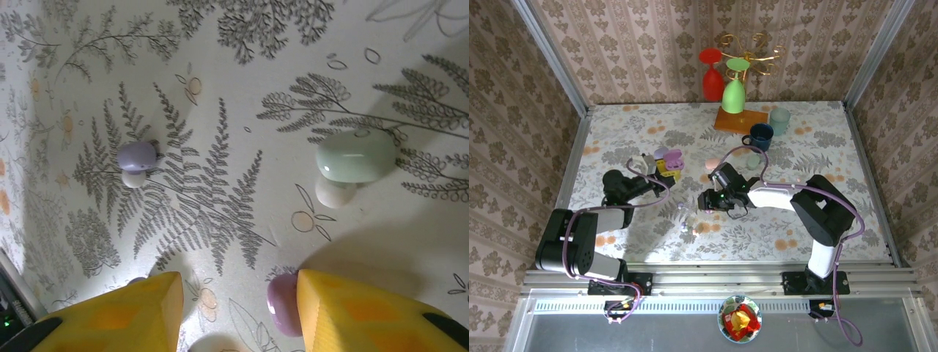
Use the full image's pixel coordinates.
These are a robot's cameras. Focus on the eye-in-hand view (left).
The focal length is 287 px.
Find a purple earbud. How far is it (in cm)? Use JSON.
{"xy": [282, 304], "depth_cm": 10.4}
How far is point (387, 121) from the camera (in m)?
0.084
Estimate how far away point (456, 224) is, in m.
0.077
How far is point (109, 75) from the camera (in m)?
0.163
